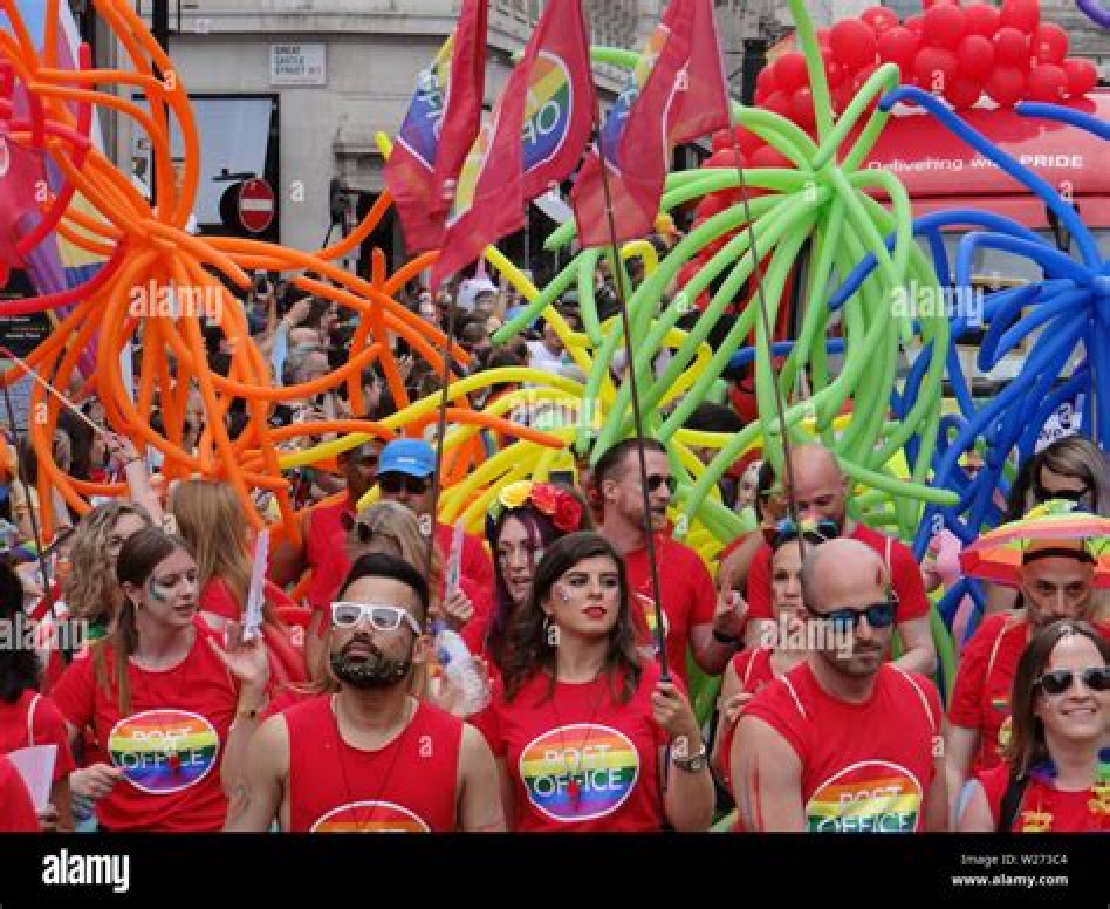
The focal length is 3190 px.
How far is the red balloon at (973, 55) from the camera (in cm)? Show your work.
Opposite edges: (975, 34), (975, 80)
True size: about 20.5 cm
Apparent size = 80 - 34 = 46 px
Depth = focal length * true size / apparent size = 3190 * 20.5 / 46 = 1421.6 cm
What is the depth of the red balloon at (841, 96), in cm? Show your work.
Opposite edges: (843, 81), (842, 112)
True size: about 13.9 cm
Apparent size = sqrt((843 - 842)^2 + (112 - 81)^2) = 31 px
Depth = focal length * true size / apparent size = 3190 * 13.9 / 31 = 1430.4 cm
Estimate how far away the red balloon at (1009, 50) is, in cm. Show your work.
Opposite edges: (1011, 27), (1011, 68)
True size: about 18.4 cm
Apparent size = 68 - 27 = 41 px
Depth = focal length * true size / apparent size = 3190 * 18.4 / 41 = 1431.6 cm
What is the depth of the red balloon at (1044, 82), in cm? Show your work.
Opposite edges: (1027, 82), (1066, 82)
True size: about 18.4 cm
Apparent size = 1066 - 1027 = 39 px
Depth = focal length * true size / apparent size = 3190 * 18.4 / 39 = 1505.0 cm
